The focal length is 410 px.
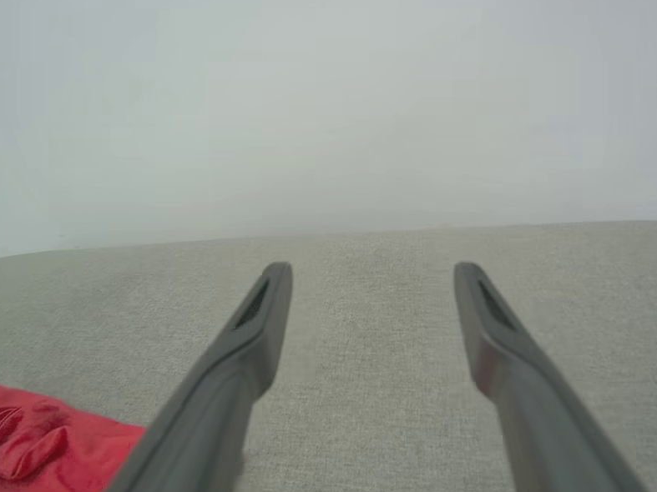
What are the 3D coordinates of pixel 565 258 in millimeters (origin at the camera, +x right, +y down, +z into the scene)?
(235, 11, 386)

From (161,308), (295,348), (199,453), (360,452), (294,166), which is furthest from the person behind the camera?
(294,166)

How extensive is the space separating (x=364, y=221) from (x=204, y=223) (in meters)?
0.301

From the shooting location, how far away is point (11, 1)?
0.670 metres

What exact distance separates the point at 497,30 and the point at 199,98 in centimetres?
45.6

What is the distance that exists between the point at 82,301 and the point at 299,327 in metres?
0.271

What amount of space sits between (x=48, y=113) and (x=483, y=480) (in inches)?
34.24

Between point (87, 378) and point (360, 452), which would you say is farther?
point (87, 378)

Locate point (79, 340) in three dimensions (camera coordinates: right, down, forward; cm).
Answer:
(-23.5, 9.0, 40.8)

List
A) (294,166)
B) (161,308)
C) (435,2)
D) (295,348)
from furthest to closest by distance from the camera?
(294,166), (435,2), (161,308), (295,348)

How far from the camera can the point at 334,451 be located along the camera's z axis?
255mm

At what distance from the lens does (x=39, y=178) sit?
840 millimetres

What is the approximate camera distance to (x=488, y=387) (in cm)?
8.0

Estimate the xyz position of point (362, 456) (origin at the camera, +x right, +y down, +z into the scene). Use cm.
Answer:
(2.1, 12.9, 24.8)

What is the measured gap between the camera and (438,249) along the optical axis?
1.442 feet

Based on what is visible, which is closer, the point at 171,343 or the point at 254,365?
the point at 254,365

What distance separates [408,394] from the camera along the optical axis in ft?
0.913

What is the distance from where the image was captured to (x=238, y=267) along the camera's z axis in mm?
482

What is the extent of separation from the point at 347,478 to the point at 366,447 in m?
0.021

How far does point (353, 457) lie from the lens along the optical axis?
9.79 inches

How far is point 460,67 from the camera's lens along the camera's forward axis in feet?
1.831

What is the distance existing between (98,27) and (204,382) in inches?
30.01

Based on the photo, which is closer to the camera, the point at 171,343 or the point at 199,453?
the point at 199,453
